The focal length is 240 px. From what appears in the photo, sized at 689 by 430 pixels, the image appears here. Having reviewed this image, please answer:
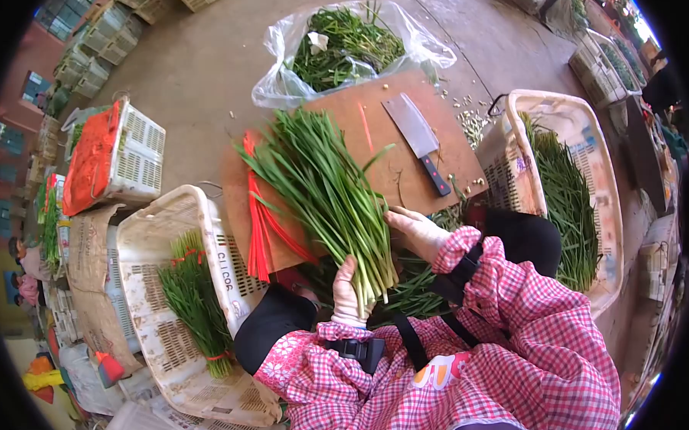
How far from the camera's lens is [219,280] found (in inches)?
18.15

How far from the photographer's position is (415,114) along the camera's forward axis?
0.511 meters

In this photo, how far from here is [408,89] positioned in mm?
528

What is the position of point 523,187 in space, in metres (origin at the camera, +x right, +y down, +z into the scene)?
(0.459, -0.068, 0.470)

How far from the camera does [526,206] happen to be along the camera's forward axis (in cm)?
46.4

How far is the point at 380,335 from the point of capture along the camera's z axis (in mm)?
482

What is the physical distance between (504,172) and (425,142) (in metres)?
0.282

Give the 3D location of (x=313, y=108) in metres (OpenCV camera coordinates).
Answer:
(-0.075, -0.264, 0.536)

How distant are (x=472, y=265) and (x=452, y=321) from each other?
193 mm

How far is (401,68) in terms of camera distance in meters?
0.573

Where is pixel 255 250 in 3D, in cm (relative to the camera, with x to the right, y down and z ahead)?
(-20.2, 8.1, 50.6)

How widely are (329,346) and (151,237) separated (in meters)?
0.703

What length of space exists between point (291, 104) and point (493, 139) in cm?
59.6

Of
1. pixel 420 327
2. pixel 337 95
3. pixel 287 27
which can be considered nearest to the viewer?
pixel 420 327

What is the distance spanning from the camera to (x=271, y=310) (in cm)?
48.0

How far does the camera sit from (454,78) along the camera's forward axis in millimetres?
824

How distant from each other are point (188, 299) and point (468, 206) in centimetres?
103.8

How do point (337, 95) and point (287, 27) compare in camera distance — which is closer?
point (337, 95)

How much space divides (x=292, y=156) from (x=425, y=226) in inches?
12.58

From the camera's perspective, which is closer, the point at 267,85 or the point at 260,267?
the point at 260,267

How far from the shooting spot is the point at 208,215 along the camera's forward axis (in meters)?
0.486

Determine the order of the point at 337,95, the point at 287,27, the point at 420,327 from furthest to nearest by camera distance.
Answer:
the point at 287,27 > the point at 337,95 > the point at 420,327

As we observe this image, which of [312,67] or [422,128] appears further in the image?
[312,67]
